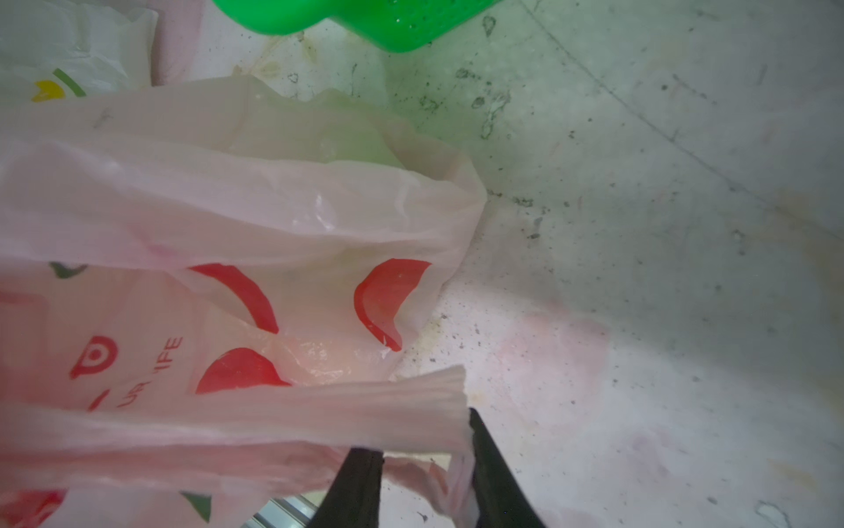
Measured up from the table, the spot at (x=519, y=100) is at 0.0 centimetres.
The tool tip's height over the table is 9.1 centimetres.
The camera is 17.5 centimetres above the table.
